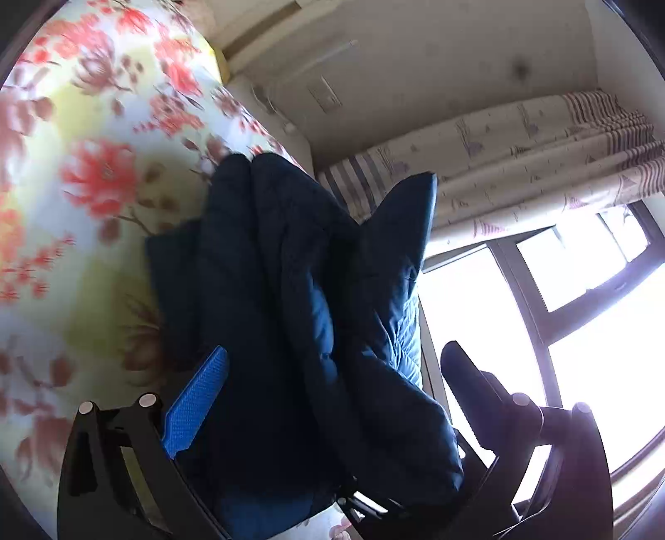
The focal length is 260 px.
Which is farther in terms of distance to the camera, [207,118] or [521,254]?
[521,254]

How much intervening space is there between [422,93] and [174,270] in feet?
4.226

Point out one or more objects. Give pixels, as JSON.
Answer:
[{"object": "jacket", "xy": [299, 315]}, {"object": "bed", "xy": [83, 137]}]

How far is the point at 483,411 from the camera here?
0.062 meters

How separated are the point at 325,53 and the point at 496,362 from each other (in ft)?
4.913

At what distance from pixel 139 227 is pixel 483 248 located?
1.351 m

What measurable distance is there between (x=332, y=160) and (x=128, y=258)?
1303 mm

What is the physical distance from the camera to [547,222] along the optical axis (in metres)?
0.624

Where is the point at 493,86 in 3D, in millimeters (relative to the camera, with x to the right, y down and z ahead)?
(826, -954, 852)

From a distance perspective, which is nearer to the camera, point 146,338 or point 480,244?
point 146,338

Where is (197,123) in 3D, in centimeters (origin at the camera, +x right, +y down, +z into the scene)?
(-15.4, -17.2, 23.0)

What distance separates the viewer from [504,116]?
810 mm

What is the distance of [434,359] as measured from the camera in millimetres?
659

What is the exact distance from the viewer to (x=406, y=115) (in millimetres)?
1061

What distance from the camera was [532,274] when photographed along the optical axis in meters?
0.935

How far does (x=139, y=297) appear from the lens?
0.403 feet

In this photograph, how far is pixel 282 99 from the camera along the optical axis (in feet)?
3.054
